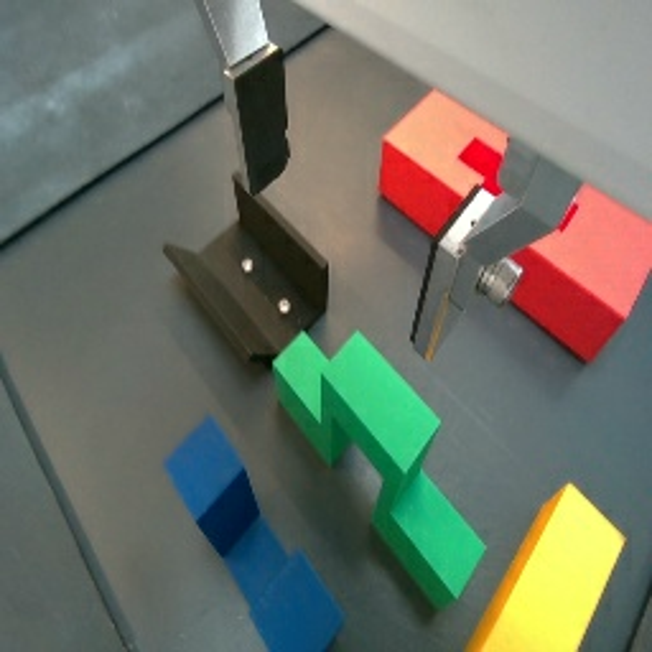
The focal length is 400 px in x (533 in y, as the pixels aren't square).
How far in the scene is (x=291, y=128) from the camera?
473 millimetres

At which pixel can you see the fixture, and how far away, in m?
(250, 276), 0.369 m

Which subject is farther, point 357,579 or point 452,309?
point 357,579

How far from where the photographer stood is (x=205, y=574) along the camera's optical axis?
270 mm

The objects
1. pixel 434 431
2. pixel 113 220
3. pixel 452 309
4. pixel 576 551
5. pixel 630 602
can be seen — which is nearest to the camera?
pixel 452 309

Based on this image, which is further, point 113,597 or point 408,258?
point 408,258

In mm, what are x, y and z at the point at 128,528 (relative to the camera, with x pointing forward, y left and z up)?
(283, 136, -109)

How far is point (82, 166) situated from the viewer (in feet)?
1.390

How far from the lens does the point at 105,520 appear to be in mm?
285

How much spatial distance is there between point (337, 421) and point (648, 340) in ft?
0.962

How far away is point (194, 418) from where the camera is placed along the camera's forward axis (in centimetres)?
31.8

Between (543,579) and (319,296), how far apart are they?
8.52 inches

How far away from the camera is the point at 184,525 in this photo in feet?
0.929

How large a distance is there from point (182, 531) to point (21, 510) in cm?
10.5

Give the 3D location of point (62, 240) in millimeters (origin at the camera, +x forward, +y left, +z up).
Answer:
(399, 260, 65)

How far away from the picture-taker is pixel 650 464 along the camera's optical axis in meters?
0.299

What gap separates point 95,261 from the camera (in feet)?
1.271

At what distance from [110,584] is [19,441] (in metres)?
0.111
